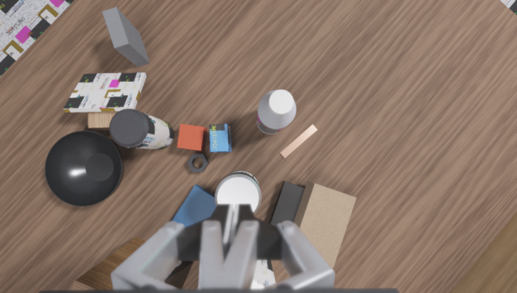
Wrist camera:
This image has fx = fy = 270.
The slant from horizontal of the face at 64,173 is 49 degrees.
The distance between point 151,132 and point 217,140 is 10.1 cm.
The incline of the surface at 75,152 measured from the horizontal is 40 degrees.
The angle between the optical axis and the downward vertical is 3 degrees.
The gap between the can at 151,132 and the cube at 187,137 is 1.8 cm.
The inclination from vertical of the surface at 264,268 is 0 degrees.
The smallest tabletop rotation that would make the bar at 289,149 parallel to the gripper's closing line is 41 degrees.
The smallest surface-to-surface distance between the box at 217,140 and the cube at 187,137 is 1.3 cm.
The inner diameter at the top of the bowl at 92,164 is 12.2 cm.
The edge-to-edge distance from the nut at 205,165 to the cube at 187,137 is 0.6 cm.
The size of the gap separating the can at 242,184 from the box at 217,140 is 3.5 cm.
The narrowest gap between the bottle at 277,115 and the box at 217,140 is 4.9 cm.
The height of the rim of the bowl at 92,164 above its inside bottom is 4.8 cm.
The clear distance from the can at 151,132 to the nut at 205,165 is 4.6 cm.
